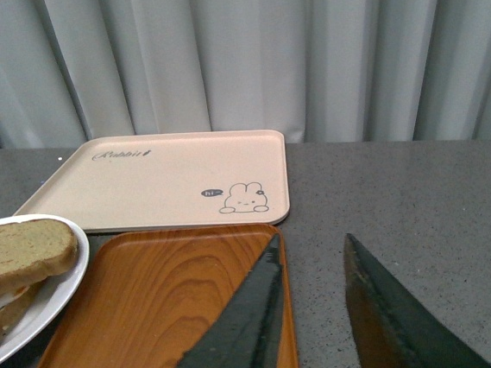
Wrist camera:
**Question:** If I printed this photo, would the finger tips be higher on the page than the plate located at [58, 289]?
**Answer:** Yes

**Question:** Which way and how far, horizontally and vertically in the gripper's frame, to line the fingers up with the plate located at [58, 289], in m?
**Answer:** Left by 0.232 m, down by 0.215 m

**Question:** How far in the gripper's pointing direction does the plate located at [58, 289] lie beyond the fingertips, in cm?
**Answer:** 16.1 cm

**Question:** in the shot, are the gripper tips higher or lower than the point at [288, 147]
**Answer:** Lower

